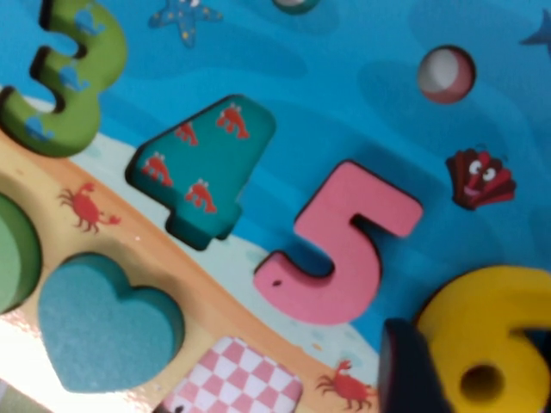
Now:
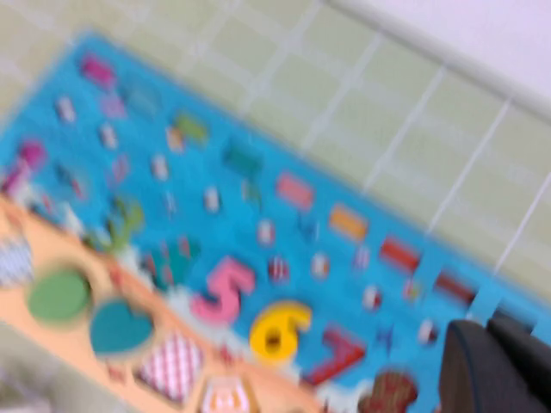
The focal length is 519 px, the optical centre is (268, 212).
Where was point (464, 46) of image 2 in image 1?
out of view
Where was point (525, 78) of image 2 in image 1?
out of view
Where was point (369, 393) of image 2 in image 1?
out of view
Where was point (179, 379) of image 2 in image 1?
out of view
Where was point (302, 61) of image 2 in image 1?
out of view
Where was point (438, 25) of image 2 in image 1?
out of view
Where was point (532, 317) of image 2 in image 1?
out of view
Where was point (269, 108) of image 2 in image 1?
out of view
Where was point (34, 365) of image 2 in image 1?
out of view
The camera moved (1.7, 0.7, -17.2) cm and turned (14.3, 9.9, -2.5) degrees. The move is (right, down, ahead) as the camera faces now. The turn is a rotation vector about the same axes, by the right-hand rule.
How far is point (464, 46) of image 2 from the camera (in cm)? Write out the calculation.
Same point in image 1: out of view, so can't triangulate
Depth by eye ≈ 33.1 cm
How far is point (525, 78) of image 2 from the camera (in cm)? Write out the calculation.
Same point in image 1: out of view, so can't triangulate
Depth by eye ≈ 32.8 cm
